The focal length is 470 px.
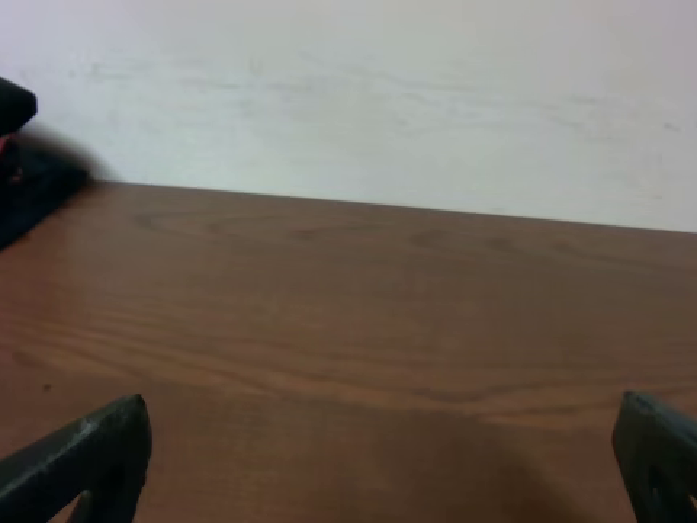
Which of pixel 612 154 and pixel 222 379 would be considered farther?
pixel 612 154

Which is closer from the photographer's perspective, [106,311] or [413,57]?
[106,311]

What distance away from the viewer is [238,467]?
0.284 metres

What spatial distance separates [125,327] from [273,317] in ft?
0.390

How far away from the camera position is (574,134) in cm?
52.5

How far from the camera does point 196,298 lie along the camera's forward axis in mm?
431

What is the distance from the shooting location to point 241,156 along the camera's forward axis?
61.5 cm

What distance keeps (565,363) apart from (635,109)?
323mm

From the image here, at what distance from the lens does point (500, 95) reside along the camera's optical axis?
0.519 metres

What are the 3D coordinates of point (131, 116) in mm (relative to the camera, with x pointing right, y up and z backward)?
(-275, 184, -615)

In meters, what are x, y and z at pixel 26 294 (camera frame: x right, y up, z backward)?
(-0.285, -0.029, -0.435)

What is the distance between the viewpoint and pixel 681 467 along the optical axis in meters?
0.070

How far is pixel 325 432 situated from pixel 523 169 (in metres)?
0.404

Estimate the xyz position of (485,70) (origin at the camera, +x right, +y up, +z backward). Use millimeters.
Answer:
(152, 211, -509)

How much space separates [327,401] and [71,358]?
0.643 ft

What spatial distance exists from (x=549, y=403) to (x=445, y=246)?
0.759ft

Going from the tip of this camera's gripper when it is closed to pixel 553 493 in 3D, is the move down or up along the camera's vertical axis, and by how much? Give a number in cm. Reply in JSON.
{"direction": "down", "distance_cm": 10.1}

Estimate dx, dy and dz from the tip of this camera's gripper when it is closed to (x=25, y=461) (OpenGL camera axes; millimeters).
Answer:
(-53, 6, 24)

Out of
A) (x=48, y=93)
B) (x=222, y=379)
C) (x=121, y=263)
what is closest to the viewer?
(x=222, y=379)

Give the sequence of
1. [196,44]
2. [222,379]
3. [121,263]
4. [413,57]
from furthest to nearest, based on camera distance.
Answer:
[196,44] > [413,57] > [121,263] > [222,379]

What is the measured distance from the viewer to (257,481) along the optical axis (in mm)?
275

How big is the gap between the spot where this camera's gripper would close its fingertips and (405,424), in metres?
0.230

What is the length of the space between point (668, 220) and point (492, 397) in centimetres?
39.9

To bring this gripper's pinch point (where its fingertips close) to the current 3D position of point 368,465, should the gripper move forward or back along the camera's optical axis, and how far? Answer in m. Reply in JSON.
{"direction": "forward", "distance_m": 0.190}

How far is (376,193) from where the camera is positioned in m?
0.608

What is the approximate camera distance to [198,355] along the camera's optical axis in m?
0.369

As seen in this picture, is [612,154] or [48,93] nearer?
[612,154]
